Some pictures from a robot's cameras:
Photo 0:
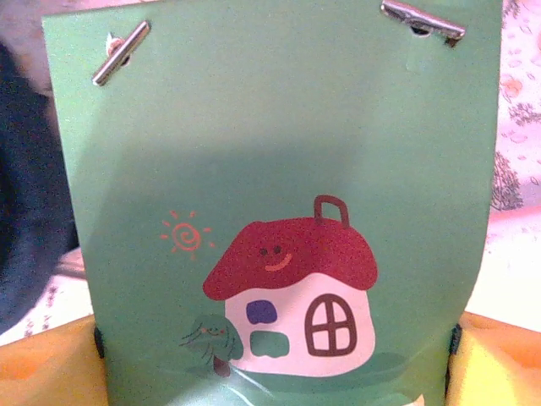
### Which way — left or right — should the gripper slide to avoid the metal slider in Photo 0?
right

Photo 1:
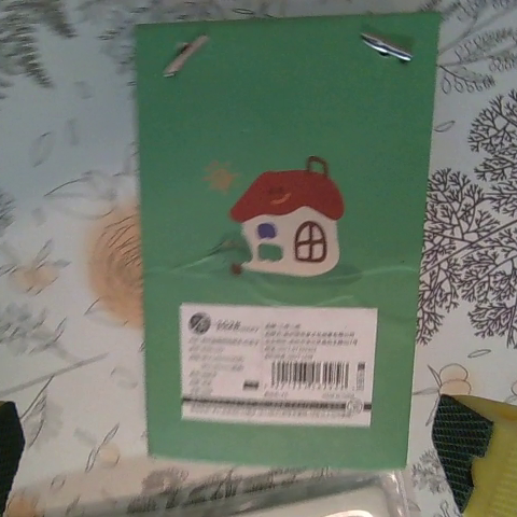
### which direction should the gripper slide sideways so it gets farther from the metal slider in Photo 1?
left

